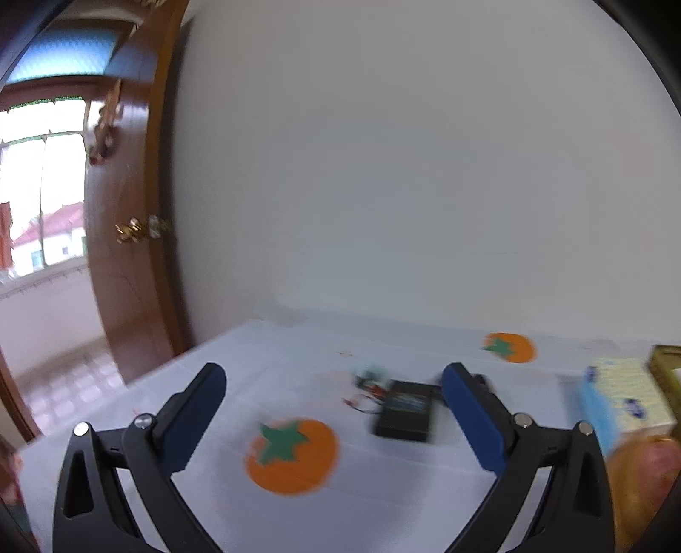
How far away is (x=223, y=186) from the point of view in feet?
1.784

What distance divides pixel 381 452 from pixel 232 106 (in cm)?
69.7

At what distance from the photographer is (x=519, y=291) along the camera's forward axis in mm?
341

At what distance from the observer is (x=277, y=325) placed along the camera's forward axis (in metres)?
0.457

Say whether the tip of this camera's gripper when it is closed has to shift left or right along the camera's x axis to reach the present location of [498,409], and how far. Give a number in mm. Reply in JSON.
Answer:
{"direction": "right", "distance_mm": 54}

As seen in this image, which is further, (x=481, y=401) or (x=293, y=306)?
(x=293, y=306)

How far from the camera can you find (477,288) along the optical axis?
1.228ft

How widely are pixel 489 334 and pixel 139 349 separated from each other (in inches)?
38.76

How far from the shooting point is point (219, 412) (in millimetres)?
230

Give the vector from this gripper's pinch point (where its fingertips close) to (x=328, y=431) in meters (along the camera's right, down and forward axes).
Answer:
(-0.004, 0.094, 0.082)

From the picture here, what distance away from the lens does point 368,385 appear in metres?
0.278

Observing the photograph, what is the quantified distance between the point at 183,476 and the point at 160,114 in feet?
2.520

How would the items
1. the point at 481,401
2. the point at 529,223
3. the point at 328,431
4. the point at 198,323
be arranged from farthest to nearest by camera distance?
the point at 198,323 → the point at 529,223 → the point at 328,431 → the point at 481,401

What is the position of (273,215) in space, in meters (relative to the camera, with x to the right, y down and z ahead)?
(-0.121, -0.151, 0.505)

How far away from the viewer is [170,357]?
23.60 inches

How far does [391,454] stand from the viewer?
0.181m

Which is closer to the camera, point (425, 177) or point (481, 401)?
point (481, 401)

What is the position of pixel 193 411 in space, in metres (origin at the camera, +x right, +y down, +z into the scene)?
(-0.048, 0.042, 0.073)

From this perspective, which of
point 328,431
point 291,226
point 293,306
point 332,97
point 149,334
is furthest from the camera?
point 149,334

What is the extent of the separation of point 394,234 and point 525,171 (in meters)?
0.247

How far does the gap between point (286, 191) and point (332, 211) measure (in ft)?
0.350

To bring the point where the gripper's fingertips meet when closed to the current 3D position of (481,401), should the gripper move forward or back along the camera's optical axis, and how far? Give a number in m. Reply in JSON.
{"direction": "back", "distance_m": 0.059}

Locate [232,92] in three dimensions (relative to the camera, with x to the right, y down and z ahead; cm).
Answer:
(-24.3, -47.5, 45.8)

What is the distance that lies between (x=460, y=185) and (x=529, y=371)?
0.285 m

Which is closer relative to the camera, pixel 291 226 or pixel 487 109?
pixel 487 109

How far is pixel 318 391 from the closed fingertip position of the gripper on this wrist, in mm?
163

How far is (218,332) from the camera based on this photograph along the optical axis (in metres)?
0.703
